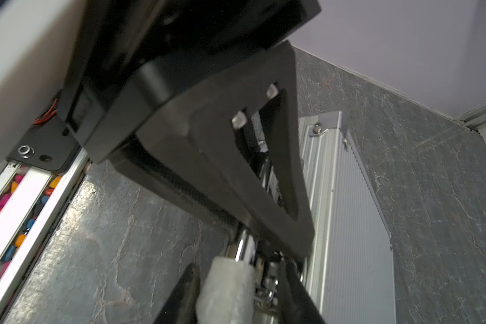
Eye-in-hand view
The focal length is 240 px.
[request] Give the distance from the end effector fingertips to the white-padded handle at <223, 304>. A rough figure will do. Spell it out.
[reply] Two centimetres
